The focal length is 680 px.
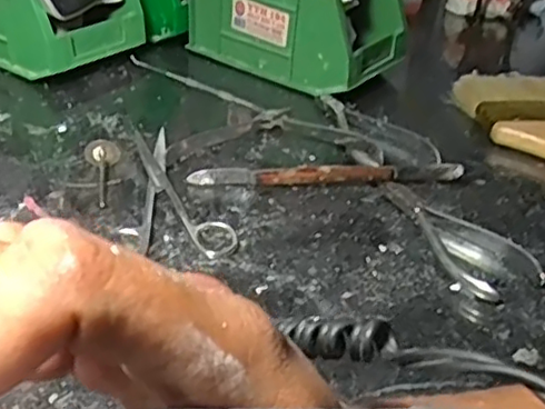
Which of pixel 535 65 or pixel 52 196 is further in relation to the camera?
pixel 535 65

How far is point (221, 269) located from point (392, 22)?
0.319 metres

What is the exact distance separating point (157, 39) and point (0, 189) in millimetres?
256

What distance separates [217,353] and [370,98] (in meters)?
0.523

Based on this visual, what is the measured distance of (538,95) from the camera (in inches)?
21.22

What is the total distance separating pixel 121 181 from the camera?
1.372 feet

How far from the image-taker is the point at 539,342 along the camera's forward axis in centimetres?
33.2

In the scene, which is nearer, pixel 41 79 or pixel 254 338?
pixel 254 338

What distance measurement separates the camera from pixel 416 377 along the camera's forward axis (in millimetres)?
304

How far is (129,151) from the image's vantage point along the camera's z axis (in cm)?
45.1

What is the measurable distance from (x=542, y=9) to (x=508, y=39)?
2.35 inches

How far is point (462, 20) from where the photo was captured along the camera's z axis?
2.524ft

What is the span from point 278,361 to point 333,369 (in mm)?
171

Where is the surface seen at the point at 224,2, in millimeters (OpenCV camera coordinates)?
(-41, -171, 571)

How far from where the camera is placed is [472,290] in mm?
355

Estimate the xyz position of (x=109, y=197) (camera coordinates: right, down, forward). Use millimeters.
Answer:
(-98, -4, 405)

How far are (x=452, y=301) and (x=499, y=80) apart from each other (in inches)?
10.52

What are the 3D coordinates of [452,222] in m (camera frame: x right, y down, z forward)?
(0.107, 0.011, 0.403)

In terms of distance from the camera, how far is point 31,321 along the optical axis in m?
0.109

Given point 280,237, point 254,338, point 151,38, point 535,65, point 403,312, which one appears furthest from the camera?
point 535,65

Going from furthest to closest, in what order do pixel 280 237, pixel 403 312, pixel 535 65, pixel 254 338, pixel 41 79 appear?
pixel 535 65, pixel 41 79, pixel 280 237, pixel 403 312, pixel 254 338

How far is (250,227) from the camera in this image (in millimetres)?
391

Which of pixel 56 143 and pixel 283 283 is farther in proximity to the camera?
pixel 56 143
